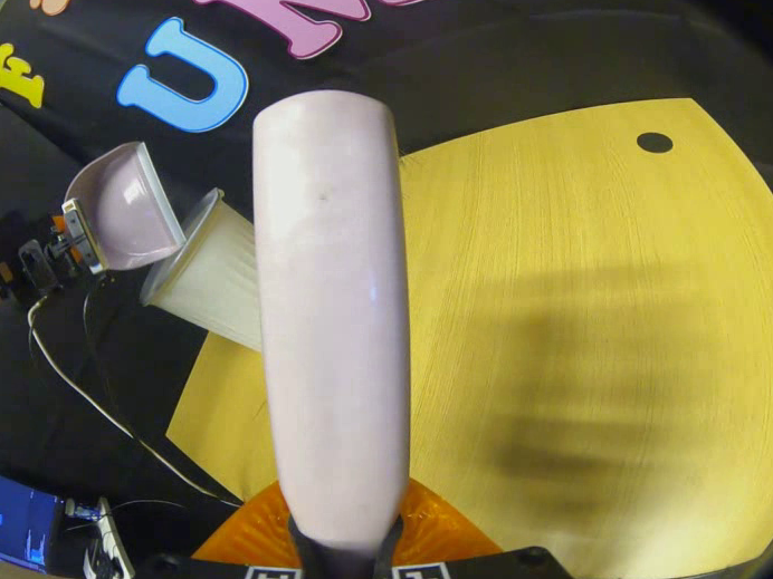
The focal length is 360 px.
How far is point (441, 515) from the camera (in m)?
0.094
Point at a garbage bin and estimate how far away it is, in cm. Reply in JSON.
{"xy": [210, 277], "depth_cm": 44.9}
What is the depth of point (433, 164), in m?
0.579
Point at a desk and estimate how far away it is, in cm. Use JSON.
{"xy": [601, 360], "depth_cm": 25.9}
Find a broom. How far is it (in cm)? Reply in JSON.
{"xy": [333, 316], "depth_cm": 8.4}
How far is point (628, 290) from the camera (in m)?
0.259
